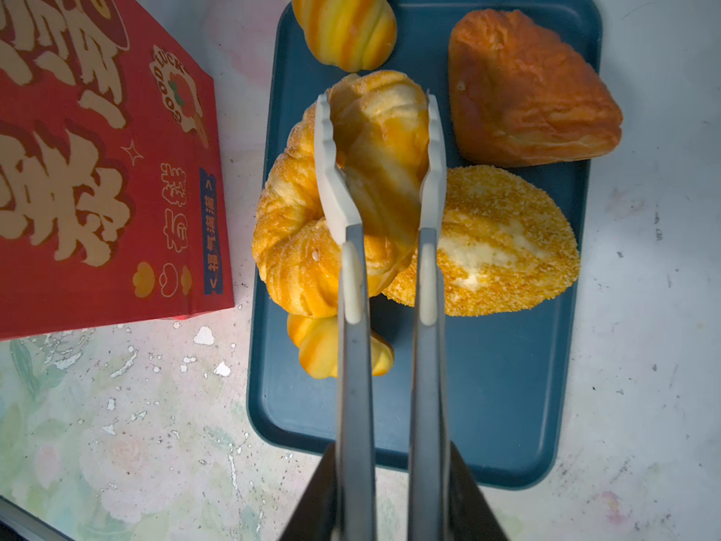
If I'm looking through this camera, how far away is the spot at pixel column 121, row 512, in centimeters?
Approximately 33.0 cm.
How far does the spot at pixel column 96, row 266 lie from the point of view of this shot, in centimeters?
Approximately 18.3 cm.
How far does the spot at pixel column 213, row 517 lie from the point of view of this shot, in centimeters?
Approximately 30.7 cm.
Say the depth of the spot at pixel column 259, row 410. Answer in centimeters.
Approximately 29.2 cm.
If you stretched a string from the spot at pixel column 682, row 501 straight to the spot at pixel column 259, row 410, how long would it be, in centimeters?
Approximately 36.9 cm.
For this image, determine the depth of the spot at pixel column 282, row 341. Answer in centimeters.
Approximately 29.1 cm.
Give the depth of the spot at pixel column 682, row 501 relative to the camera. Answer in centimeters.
Approximately 21.8 cm.
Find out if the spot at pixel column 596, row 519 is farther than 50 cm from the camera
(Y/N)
N.
